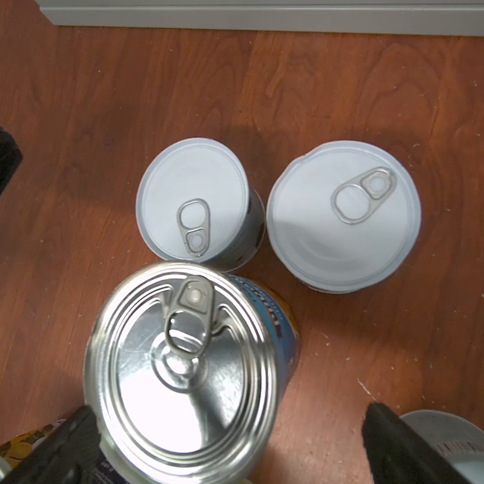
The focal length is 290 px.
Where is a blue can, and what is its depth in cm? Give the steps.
Pixel: (186, 383)
Opposite edges: (86, 348), (275, 416)
Apparent span = √((275 - 86)² + (416 - 348)²) = 201 px
Real span ≈ 8.3 cm
Depth = focal length · real span / apparent span = 290 · 8.3 / 201 = 12.0 cm
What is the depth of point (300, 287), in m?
0.21
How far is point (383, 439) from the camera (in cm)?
8.4
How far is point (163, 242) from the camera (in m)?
0.18
